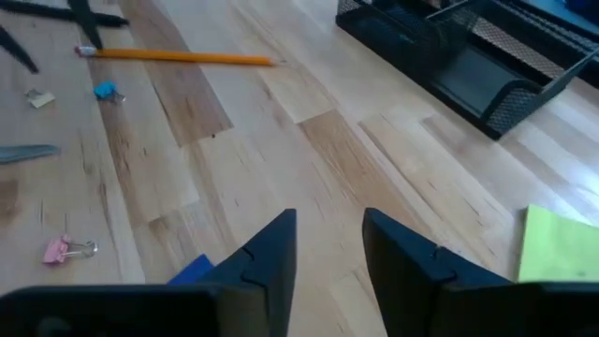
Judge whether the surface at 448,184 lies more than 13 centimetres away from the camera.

Yes

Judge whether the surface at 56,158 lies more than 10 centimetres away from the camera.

Yes

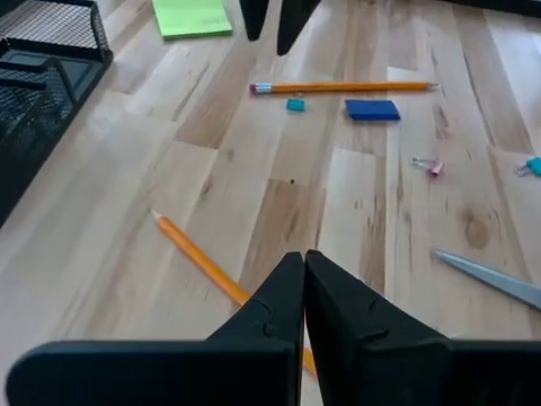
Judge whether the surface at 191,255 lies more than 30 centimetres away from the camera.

No

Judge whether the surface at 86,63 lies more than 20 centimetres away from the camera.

Yes

